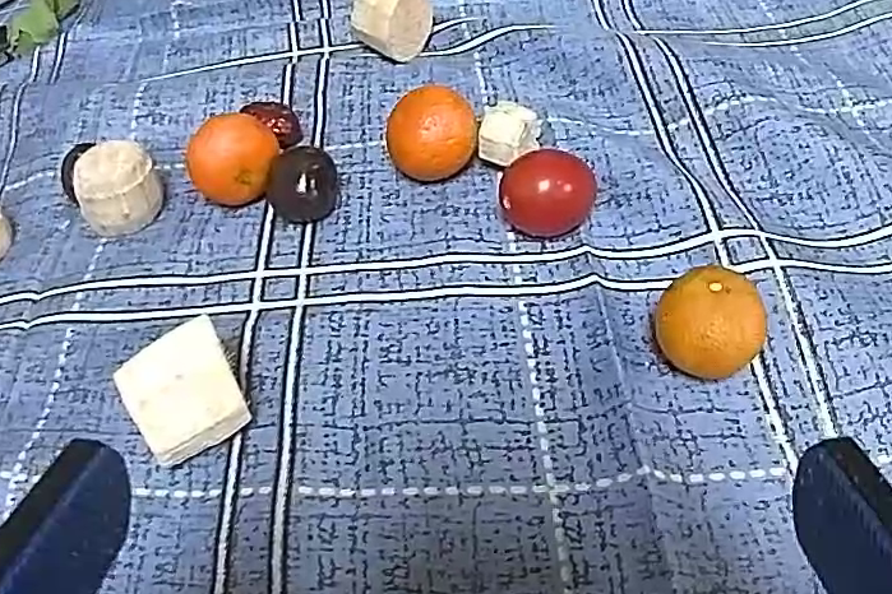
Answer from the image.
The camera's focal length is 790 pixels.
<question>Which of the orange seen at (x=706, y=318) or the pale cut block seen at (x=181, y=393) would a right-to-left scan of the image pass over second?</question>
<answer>the pale cut block</answer>
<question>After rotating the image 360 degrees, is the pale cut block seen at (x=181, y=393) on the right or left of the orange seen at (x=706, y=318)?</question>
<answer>left</answer>
